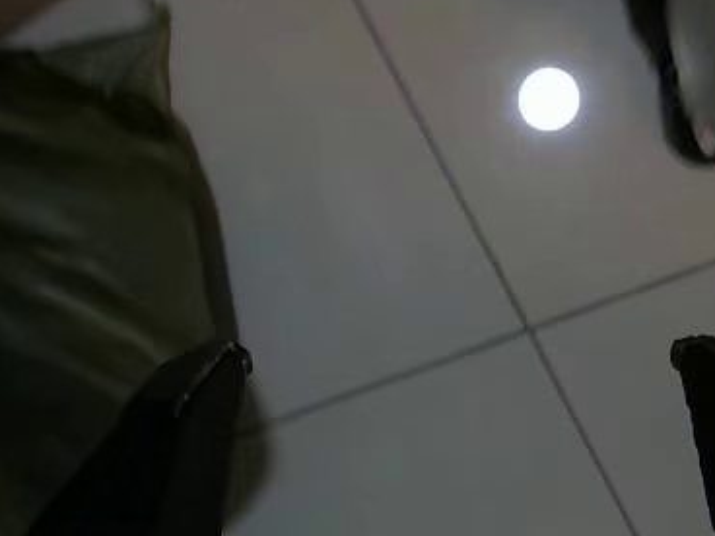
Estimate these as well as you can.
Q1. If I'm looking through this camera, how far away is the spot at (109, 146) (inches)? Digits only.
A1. 23.9

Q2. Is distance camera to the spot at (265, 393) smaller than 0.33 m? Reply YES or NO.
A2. NO

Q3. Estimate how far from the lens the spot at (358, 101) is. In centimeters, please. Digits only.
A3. 61.9

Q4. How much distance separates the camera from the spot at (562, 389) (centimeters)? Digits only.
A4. 69.2

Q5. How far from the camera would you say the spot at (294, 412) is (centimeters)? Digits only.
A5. 76.5

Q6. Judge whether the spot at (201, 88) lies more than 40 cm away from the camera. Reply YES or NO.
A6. YES

